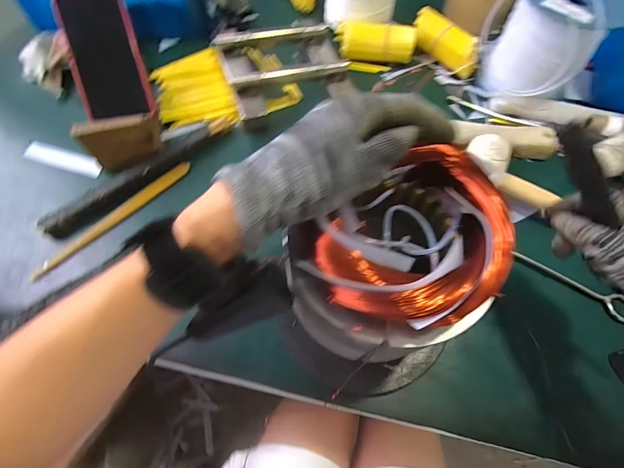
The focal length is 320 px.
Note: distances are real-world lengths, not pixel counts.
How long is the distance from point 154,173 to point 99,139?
2.66 inches

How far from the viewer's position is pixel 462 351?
1.122 feet

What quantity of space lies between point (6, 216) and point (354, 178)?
44.0cm

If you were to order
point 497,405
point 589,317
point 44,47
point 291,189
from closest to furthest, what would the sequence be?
point 291,189, point 497,405, point 589,317, point 44,47

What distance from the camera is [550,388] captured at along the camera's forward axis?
32.6cm

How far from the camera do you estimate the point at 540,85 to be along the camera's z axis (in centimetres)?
45.7

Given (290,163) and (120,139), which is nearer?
(290,163)

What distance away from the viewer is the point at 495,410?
31.8cm

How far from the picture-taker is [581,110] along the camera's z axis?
1.522 feet

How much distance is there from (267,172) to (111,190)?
0.311 metres

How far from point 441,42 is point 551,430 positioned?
549 mm

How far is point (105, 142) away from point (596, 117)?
2.194 feet

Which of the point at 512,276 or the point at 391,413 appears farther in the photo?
the point at 512,276

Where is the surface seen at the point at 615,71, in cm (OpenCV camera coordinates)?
(46.2, -24.8, 47.9)

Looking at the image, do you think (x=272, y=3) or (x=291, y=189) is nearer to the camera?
(x=291, y=189)

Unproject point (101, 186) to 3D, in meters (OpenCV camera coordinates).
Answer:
(-0.260, -0.058, 0.397)

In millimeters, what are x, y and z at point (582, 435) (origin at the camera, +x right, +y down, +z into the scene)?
(257, 191, 295)

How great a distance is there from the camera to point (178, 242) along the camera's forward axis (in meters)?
0.163

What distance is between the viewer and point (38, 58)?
0.480 metres

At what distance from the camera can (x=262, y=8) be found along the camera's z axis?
1.968ft

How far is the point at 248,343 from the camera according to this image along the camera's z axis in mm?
334

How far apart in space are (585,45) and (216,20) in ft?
1.887

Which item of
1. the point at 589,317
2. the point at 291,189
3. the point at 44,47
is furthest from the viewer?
the point at 44,47
